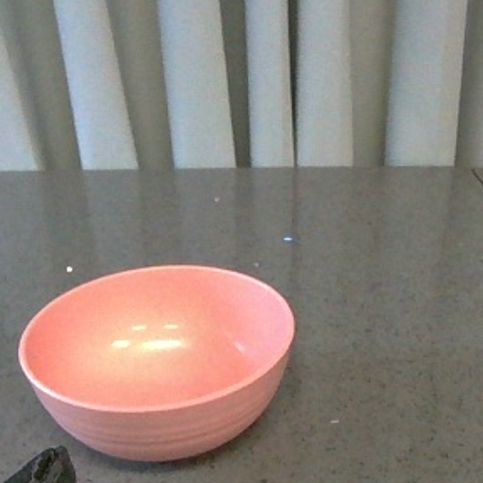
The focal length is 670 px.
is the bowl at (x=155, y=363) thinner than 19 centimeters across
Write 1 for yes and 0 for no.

1

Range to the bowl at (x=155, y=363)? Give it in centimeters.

The camera is 39 centimeters from the bowl at (x=155, y=363).

